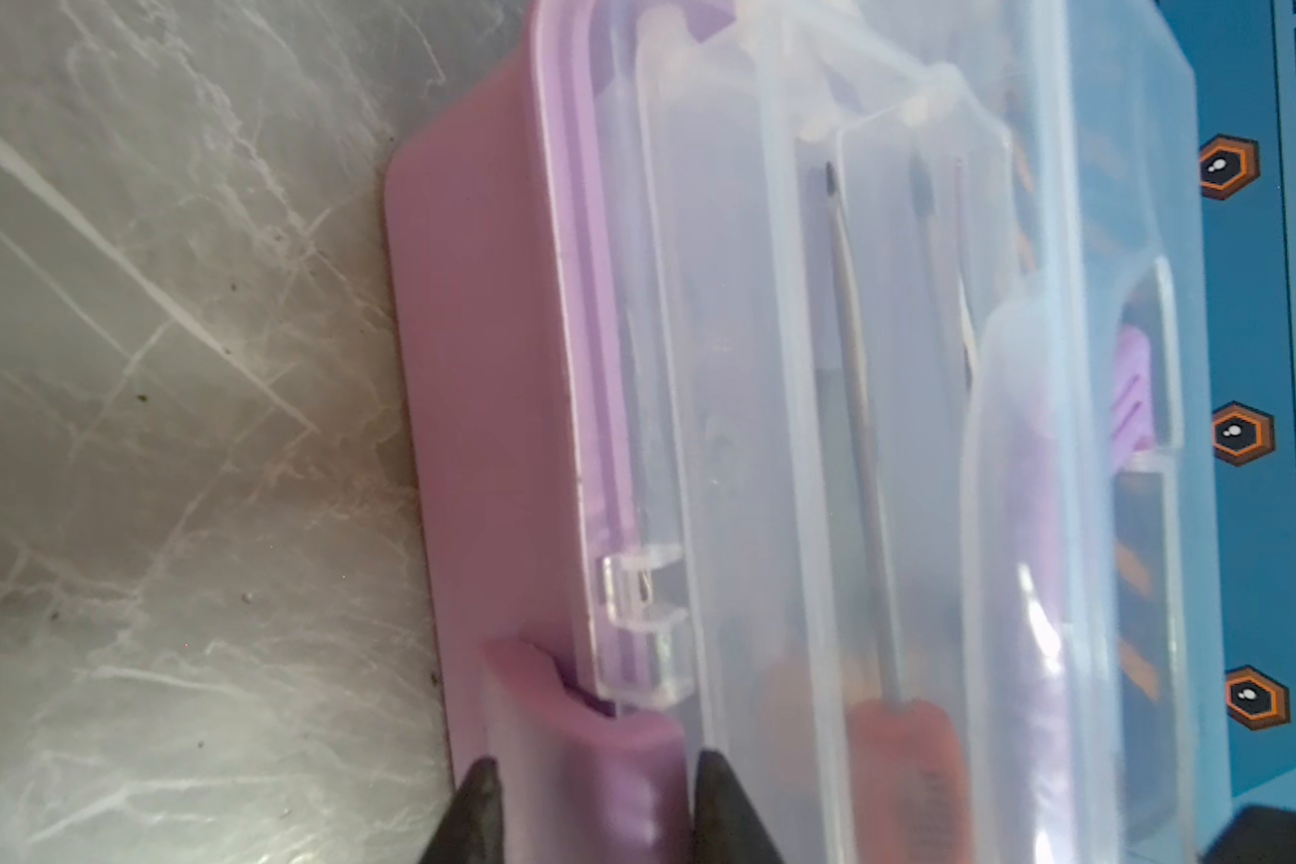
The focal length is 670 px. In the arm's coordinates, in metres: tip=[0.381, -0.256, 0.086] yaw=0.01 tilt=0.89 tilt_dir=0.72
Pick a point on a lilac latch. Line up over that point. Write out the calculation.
Lilac latch: pixel (587, 809)
Spot straight below the gripper: (591, 799)
Gap right in the image: about -0.002 m
Gap up in the image: about 0.000 m
Image right, in the arm's axes = (cos(yaw), sin(yaw)) = (cos(0.01), sin(0.01)) = (1.000, 0.010)
Image up, in the arm's axes = (-sin(yaw), cos(yaw)) = (-0.010, 1.000)
Move = gap right * image right + gap up * image up = -0.002 * (1.000, 0.010) + 0.000 * (-0.010, 1.000) = (-0.002, 0.000) m
Goal = tip + move = (0.381, -0.256) + (-0.002, 0.000) = (0.379, -0.256) m
Distance to move = sqrt((-0.002)^2 + 0.000^2) = 0.002 m
Lined up to begin with (within 0.02 m)? 0.002 < 0.02, so yes
